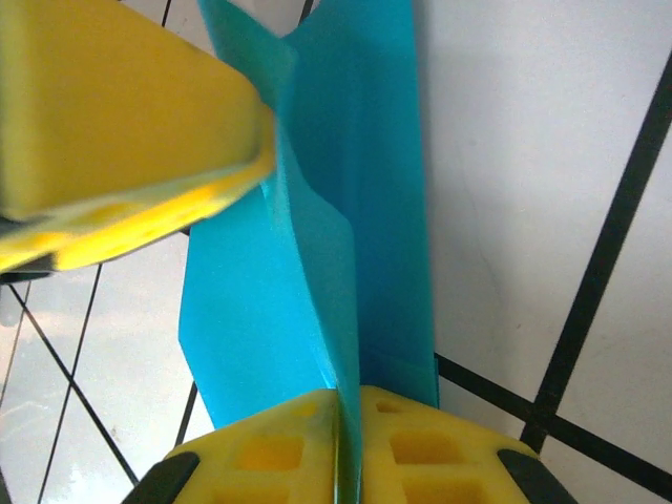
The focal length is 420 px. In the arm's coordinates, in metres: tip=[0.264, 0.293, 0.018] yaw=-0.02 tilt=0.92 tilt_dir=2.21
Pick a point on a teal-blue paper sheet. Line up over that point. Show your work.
Teal-blue paper sheet: pixel (263, 328)
Going straight down, the gripper lands at: (366, 405)
Gap right in the picture ≈ -0.033 m
Gap up in the picture ≈ 0.019 m
Picture right, in the arm's axes = (cos(yaw), sin(yaw)) = (cos(-0.02), sin(-0.02)) = (1.000, -0.020)
Picture up, in the arm's axes = (-sin(yaw), cos(yaw)) = (0.020, 1.000)
Move = gap right · picture right + gap up · picture up = -0.033 · (1.000, -0.020) + 0.019 · (0.020, 1.000) = (-0.033, 0.020) m
New position = tip + move = (0.264, 0.293) + (-0.033, 0.020) = (0.231, 0.313) m
Distance to move = √((-0.033)² + 0.020²) = 0.039 m
Lined up already (within 0.02 m)? 0.039 ≥ 0.02, so no
